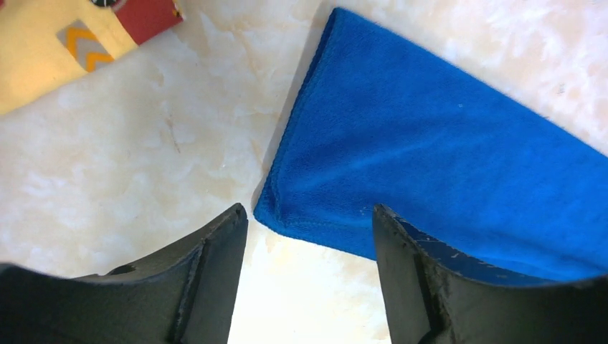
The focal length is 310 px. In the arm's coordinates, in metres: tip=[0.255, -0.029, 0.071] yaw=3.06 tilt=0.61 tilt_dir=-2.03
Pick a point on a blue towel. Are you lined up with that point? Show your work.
Blue towel: at (408, 139)
Going straight down, the gripper lands at: (287, 176)
Offset right in the image ≈ 0.089 m
Offset up in the image ≈ 0.019 m
Image right, in the arm's axes = (cos(yaw), sin(yaw)) = (cos(3.06), sin(3.06)) = (-0.997, 0.082)
Image up, in the arm's axes = (-sin(yaw), cos(yaw)) = (-0.082, -0.997)
Move = offset right * image right + offset up * image up = 0.089 * (-0.997, 0.082) + 0.019 * (-0.082, -0.997) = (-0.090, -0.012) m
Target = tip + move = (0.255, -0.029) + (-0.090, -0.012) = (0.165, -0.041) m
Distance to move = sqrt((-0.090)^2 + (-0.012)^2) = 0.091 m
Lined up (within 0.02 m)? 0.091 >= 0.02, so no
